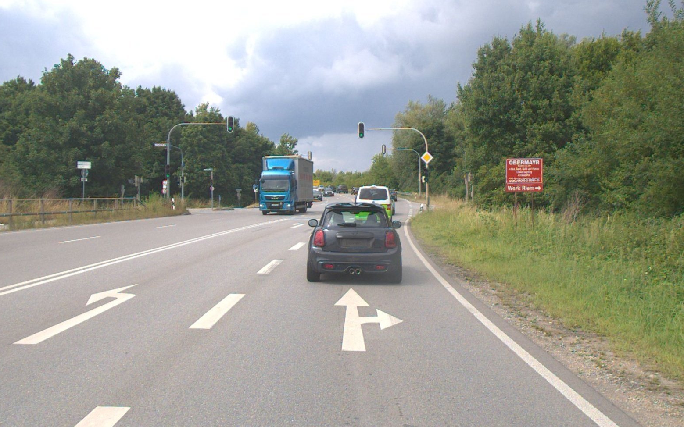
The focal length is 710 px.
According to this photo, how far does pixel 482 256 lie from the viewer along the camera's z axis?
55.5ft

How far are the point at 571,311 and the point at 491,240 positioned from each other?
37.7ft

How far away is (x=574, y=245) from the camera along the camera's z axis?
1451 cm

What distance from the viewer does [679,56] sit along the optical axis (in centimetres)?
1932

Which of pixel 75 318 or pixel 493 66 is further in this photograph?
pixel 493 66

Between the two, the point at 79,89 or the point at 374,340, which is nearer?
the point at 374,340

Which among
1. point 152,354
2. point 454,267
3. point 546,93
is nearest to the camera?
point 152,354

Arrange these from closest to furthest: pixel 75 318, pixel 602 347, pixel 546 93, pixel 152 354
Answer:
1. pixel 152 354
2. pixel 602 347
3. pixel 75 318
4. pixel 546 93

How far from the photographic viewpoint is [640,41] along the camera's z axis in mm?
20205

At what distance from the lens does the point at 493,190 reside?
39.8 metres

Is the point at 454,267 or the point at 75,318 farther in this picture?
the point at 454,267

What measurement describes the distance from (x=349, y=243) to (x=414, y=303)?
2164mm

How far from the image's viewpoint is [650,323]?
8.45 metres

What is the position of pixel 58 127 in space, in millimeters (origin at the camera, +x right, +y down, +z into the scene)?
(-19173, -5527, 47649)

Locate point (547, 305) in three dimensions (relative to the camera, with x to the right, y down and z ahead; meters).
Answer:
(2.98, 1.27, 10.31)

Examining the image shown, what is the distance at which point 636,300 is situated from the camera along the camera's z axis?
9.36 m

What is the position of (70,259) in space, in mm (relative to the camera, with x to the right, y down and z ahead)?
(-6241, 1003, 16304)

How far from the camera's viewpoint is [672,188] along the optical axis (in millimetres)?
20161

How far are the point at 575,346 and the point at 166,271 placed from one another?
8866mm

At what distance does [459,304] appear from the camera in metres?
10.4

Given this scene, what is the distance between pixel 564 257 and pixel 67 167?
38.6 m

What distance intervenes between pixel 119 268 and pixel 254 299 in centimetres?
536

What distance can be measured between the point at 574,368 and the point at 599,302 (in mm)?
3832
